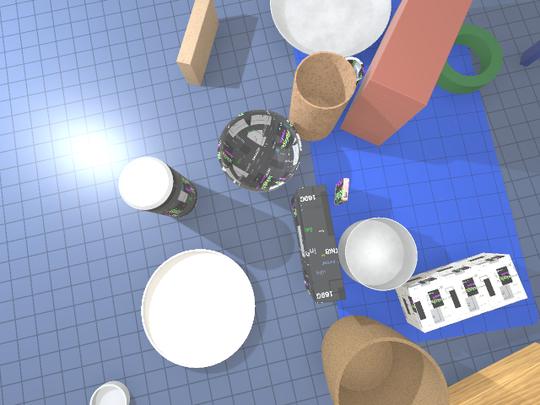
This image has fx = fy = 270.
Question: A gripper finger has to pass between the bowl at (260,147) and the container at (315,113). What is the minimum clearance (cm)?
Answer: 1.2 cm

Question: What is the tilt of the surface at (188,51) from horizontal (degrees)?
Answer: 1°

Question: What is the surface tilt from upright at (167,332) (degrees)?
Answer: 88°

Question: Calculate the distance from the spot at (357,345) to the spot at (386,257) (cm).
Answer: 16.4 cm

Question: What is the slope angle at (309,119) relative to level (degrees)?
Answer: 90°

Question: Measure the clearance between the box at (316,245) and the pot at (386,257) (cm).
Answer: 2.4 cm

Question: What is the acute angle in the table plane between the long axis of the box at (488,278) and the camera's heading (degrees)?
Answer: 74°

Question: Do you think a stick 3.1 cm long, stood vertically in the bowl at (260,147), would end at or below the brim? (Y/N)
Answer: Y

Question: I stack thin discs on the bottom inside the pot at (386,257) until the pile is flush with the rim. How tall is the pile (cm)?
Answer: 3.7 cm

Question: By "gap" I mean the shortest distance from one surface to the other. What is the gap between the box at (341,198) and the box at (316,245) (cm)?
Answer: 3.3 cm

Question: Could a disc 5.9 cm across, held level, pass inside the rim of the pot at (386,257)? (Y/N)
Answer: Y

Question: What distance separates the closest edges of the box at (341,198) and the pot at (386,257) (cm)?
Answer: 3.7 cm

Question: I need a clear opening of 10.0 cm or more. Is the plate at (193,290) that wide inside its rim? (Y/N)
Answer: Y

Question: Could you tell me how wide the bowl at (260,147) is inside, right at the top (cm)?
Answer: 11.6 cm

